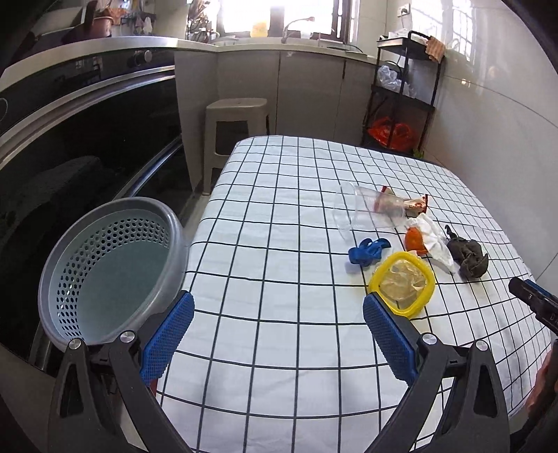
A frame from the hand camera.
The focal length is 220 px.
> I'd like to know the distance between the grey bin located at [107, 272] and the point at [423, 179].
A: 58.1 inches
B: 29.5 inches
B: 29.5 inches
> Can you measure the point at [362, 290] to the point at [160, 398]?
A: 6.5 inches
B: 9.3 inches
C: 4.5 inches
B: 9.3 inches
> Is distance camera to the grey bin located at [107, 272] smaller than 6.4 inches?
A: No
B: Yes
A: No
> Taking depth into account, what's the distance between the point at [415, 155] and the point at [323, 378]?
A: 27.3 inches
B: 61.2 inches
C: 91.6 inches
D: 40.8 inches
D: 40.8 inches
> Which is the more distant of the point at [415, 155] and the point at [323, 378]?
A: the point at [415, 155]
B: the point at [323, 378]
A: the point at [415, 155]
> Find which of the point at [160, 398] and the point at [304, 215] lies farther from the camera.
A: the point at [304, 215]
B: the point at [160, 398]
A: the point at [304, 215]
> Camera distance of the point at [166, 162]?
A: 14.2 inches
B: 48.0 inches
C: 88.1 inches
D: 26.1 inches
D: 26.1 inches
